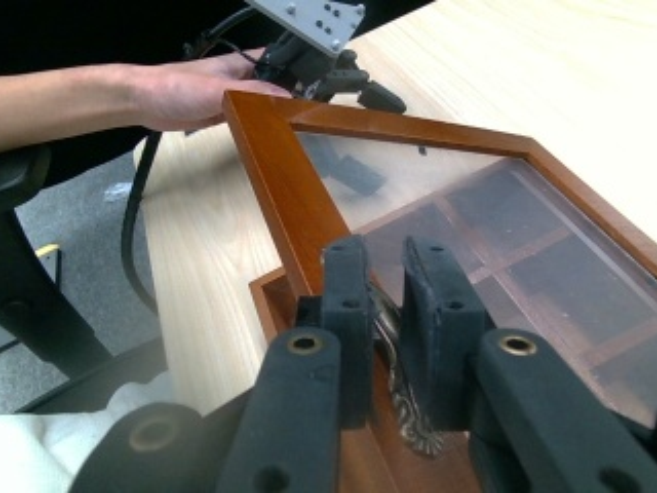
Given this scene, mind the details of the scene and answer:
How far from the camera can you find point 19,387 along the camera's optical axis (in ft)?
4.236

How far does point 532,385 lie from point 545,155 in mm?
282

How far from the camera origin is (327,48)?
0.295 m

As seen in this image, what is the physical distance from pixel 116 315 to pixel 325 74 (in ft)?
4.078

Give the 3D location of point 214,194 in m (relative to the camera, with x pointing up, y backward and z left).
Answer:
(0.049, -0.426, 0.107)

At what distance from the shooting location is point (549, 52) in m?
0.416

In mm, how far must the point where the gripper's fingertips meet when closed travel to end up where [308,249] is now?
55

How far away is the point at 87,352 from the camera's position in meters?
0.546

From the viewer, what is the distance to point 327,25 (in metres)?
0.302

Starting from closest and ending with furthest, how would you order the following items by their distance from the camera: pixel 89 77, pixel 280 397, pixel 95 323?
pixel 280 397 → pixel 89 77 → pixel 95 323

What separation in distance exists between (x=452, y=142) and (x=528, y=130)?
129mm

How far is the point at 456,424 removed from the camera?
0.082 metres

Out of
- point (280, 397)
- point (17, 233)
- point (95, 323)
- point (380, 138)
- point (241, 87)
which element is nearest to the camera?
point (280, 397)

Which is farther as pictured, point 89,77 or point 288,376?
point 89,77

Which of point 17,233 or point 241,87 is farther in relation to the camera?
point 17,233

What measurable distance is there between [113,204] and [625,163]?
5.568 ft

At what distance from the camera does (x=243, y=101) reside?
0.751 feet

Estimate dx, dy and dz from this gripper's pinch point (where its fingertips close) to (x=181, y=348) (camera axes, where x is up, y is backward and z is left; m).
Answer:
(-0.068, -0.219, 0.120)

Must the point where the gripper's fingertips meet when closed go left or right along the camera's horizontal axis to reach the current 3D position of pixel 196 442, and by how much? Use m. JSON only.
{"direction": "left", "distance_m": 0.030}

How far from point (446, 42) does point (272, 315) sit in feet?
1.216

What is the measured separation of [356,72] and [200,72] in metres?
0.131

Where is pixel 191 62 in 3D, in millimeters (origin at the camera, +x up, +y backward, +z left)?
(145, -354, 107)

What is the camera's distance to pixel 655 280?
0.749 feet

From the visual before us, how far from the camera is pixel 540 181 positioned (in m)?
0.284

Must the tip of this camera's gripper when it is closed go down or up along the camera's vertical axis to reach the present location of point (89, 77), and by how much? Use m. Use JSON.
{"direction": "up", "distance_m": 0.136}

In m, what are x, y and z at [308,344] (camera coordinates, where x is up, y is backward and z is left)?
(-0.016, -0.074, 0.003)

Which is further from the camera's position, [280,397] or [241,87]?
[241,87]
